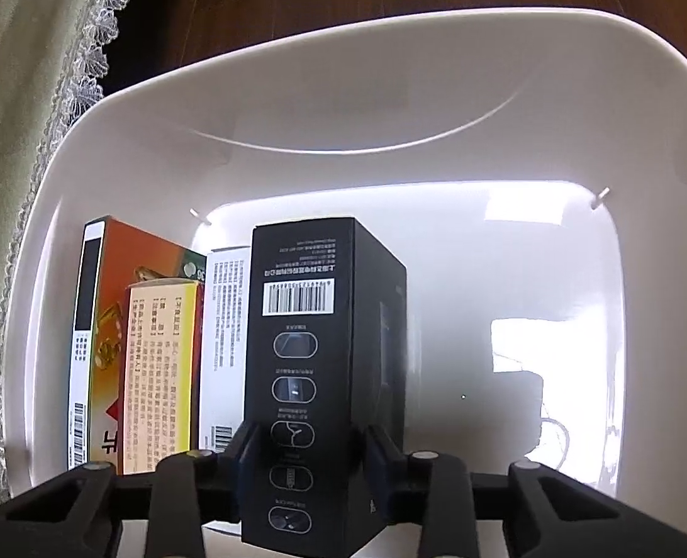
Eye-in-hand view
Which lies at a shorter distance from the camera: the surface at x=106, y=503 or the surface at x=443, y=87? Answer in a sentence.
Out of the surface at x=106, y=503 and the surface at x=443, y=87, closest to the camera is the surface at x=106, y=503.
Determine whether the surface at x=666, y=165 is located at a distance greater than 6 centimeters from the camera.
Yes.
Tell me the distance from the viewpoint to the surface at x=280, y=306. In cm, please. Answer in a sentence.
Seen from the camera, the surface at x=280, y=306 lies at a depth of 16.6 centimeters.
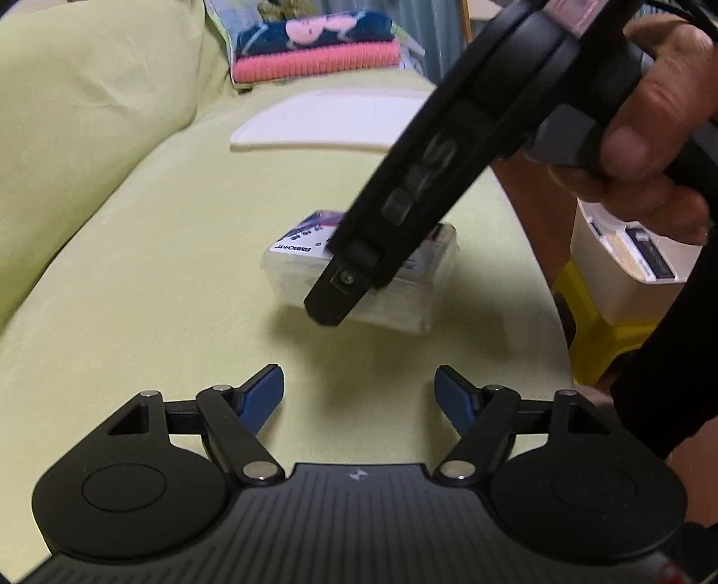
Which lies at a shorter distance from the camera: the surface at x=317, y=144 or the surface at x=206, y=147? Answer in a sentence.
Out of the surface at x=317, y=144 and the surface at x=206, y=147, closest to the camera is the surface at x=317, y=144.
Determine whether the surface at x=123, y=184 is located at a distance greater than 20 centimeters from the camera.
Yes.
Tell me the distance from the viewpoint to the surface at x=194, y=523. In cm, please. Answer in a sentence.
Seen from the camera, the surface at x=194, y=523 lies at a depth of 4.1 centimeters.
